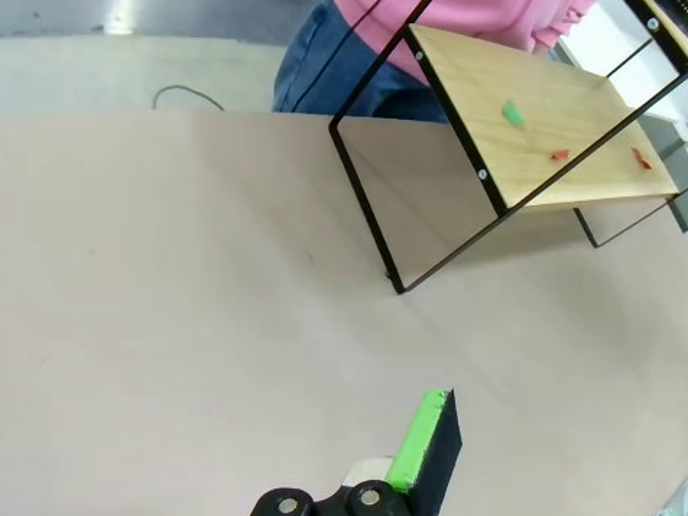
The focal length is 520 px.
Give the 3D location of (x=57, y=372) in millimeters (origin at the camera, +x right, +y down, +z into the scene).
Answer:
(-210, 81, 334)

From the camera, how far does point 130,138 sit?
1.559ft

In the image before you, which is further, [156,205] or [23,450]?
[156,205]

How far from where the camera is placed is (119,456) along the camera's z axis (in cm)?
33.4

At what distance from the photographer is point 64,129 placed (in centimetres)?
43.3

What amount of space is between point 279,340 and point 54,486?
9.30 inches

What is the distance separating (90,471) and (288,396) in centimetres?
18.2

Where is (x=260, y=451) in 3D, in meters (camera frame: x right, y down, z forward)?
(-0.072, 0.162, 0.414)

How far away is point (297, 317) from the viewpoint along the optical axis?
18.97 inches

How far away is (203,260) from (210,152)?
0.12m

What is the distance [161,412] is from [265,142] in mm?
316

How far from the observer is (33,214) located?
37.6 cm

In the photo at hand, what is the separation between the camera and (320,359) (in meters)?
0.47

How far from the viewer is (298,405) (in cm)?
43.5

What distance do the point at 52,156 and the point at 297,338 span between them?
0.28m

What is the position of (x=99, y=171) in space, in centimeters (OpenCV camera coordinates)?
(-22.4, -7.9, 43.7)

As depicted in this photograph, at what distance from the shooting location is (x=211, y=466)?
377 mm

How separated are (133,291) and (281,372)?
14.6 cm

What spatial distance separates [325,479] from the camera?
42.7 cm

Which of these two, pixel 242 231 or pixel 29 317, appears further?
pixel 242 231

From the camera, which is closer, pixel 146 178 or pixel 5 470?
pixel 5 470
